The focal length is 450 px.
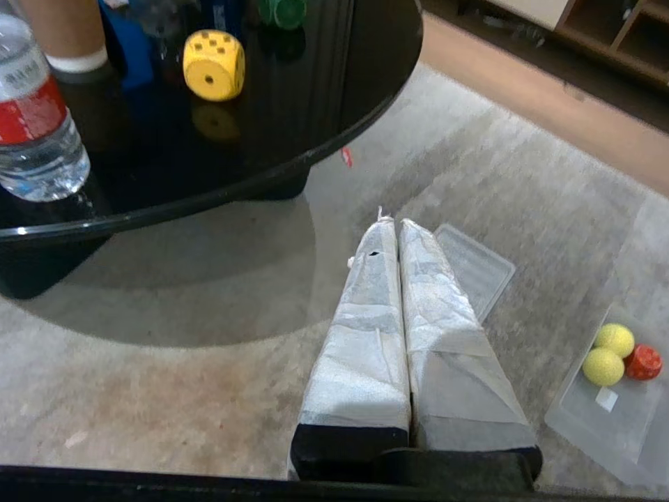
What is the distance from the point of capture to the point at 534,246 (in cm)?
99.3

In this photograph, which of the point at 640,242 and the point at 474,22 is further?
the point at 474,22

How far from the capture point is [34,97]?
1.027 ft

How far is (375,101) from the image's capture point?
49.8 cm

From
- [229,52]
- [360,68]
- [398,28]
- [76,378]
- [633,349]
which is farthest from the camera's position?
[633,349]

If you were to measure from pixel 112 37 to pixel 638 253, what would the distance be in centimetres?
110.5

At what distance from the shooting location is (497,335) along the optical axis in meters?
0.849

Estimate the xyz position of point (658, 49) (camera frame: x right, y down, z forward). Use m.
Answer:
(0.992, -0.617, 1.347)

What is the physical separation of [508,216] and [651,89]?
91.9cm

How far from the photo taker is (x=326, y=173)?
1058mm

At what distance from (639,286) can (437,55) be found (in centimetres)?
93.1

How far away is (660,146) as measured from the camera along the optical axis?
129.8 cm

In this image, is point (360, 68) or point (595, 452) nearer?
point (360, 68)

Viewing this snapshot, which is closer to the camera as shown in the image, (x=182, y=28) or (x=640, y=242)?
(x=182, y=28)

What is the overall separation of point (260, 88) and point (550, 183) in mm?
891

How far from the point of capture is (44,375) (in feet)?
2.355

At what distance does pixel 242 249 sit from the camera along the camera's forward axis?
90.3 centimetres

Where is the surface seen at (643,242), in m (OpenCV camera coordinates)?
(0.735, -0.020, 1.040)

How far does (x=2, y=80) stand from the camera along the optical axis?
29.4cm

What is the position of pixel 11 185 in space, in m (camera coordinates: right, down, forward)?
(-0.248, -0.050, 0.356)

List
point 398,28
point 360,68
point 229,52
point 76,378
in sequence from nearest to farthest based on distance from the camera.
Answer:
point 229,52, point 360,68, point 398,28, point 76,378

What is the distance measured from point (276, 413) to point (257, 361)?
0.312ft

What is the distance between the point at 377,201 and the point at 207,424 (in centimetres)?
57.8
